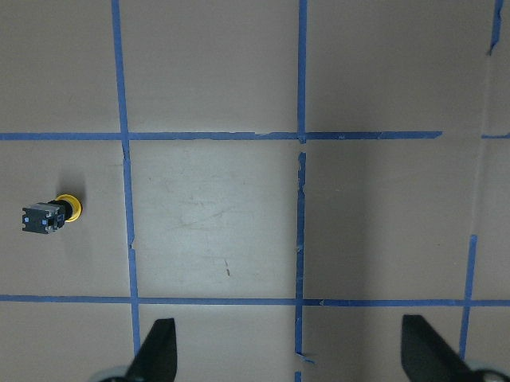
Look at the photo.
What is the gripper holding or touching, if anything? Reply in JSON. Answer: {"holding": null, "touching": null}
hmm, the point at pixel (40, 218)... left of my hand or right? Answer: left
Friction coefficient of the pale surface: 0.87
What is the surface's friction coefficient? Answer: The pale surface's friction coefficient is 0.87.
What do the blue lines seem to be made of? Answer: They seem to be made of strips of adhesive tape.
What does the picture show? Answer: A pale, scuffed surface marked into a grid with blue lines, with a small black and yellow object on the left and two dark gripper fingers at the bottom edge.
